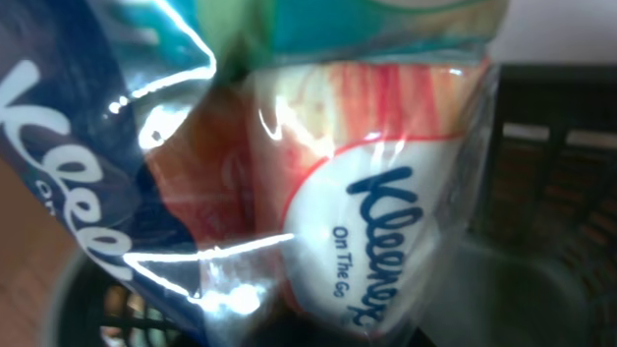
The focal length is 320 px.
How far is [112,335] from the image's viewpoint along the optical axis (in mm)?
275

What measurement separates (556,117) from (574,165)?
0.05 m

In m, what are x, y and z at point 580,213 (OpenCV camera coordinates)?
(0.227, 0.034, 0.267)

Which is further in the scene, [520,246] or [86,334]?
[520,246]

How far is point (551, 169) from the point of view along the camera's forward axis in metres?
0.24

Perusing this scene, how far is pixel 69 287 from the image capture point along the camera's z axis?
10.53 inches

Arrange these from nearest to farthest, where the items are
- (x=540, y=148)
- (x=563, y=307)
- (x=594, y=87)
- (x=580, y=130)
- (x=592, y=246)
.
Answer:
(x=594, y=87)
(x=580, y=130)
(x=540, y=148)
(x=592, y=246)
(x=563, y=307)

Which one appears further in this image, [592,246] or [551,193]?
[592,246]

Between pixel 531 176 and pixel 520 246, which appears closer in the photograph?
pixel 531 176

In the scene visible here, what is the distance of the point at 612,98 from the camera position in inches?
6.98

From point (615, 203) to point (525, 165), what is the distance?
6.8 centimetres

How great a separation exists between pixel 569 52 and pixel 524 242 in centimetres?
20.0

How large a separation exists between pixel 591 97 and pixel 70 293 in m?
0.40

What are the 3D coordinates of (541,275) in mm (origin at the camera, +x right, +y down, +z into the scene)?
(254, 111, 347)

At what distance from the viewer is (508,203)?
297 millimetres

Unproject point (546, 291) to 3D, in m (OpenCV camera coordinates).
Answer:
(0.254, 0.126, 0.340)

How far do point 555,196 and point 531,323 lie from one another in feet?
0.52

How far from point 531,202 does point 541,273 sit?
0.392 ft

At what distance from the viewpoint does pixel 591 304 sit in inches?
12.16

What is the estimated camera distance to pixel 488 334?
34.2 centimetres

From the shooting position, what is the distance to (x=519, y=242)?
342 mm

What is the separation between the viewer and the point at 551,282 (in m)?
0.34

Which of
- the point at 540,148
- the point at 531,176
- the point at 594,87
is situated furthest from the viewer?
the point at 531,176
